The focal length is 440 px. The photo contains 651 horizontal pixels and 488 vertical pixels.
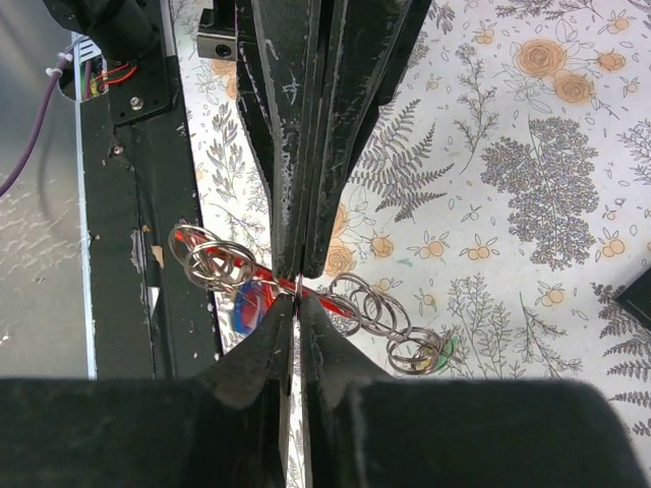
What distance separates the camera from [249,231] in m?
0.403

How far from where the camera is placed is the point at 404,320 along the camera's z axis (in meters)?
0.357

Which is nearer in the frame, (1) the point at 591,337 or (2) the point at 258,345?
(2) the point at 258,345

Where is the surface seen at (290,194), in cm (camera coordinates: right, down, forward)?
(-1.0, -1.4, 12.1)

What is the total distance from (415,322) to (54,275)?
0.353m

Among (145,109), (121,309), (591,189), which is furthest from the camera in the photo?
(145,109)

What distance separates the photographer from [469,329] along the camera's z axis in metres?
0.347

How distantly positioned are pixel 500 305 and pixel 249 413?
0.337m

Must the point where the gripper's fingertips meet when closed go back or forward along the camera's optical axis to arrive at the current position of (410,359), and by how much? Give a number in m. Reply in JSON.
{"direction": "forward", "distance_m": 0.195}

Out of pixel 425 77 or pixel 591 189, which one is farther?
pixel 425 77

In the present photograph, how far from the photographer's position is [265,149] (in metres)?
0.155

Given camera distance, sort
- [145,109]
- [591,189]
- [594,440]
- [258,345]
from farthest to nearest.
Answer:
[145,109] > [591,189] > [258,345] > [594,440]

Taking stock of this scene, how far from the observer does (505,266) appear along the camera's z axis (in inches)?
13.98

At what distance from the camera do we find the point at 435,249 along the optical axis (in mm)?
368

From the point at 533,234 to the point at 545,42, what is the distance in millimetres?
182

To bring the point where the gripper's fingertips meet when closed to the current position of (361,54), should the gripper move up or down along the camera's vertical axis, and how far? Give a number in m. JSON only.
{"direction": "up", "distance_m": 0.069}

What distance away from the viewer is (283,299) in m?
0.133

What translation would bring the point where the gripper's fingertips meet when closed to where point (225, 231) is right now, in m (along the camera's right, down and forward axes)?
(-0.084, -0.032, 0.258)

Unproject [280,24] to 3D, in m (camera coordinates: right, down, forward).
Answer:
(-0.012, -0.055, 0.111)

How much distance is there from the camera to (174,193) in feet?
1.407

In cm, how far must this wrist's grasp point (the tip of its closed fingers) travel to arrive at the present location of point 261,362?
6.3

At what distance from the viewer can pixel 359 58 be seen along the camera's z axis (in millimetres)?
114

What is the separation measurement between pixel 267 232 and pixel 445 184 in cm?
16.1

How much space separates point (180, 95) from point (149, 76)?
43 mm

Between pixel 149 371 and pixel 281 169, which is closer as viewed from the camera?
pixel 281 169

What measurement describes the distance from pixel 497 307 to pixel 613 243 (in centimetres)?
10.0

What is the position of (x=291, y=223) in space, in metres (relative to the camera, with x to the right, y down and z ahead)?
(-0.010, -0.006, 0.123)
